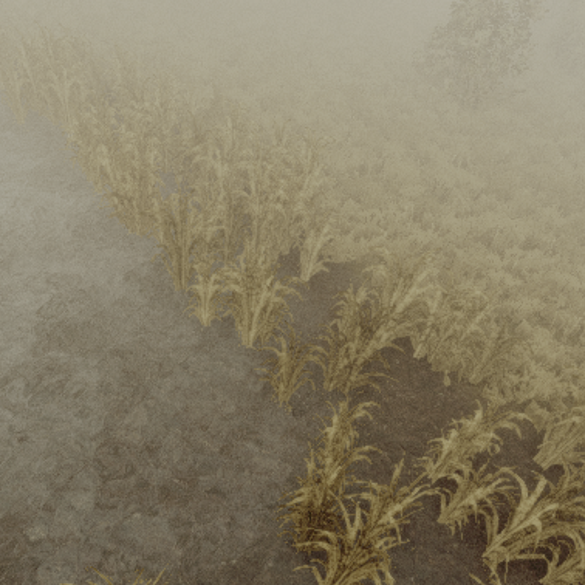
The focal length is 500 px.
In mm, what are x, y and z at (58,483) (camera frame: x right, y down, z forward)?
(-2831, 2308, 5620)

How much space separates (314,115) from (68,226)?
7.02 m

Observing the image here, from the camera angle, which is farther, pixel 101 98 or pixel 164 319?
pixel 101 98

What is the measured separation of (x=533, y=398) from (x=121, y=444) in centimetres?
608

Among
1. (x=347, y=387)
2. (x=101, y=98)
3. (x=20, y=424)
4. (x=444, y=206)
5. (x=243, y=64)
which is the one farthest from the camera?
(x=243, y=64)

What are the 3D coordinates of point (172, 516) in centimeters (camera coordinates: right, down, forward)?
(-142, 263, 560)

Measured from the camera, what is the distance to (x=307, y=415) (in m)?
6.94

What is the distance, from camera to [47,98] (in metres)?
11.3

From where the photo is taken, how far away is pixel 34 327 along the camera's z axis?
7272mm

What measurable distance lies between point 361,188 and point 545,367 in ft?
16.8

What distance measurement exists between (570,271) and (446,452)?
5.65 metres

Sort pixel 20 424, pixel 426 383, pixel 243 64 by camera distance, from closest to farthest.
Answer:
pixel 20 424
pixel 426 383
pixel 243 64

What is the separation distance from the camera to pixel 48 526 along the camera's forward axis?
5.25 metres

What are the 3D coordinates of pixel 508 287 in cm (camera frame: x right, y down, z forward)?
(373, -7, 910)

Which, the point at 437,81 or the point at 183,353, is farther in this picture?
the point at 437,81

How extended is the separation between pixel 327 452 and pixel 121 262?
4.97 metres

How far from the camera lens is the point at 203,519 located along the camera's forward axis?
18.5 ft

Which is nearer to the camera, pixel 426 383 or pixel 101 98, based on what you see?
pixel 426 383

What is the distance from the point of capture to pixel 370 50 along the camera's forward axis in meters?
18.5

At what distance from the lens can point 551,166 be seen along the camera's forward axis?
1369 cm

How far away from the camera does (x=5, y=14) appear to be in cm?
1581

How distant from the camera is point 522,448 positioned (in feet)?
23.5

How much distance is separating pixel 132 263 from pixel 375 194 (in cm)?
504
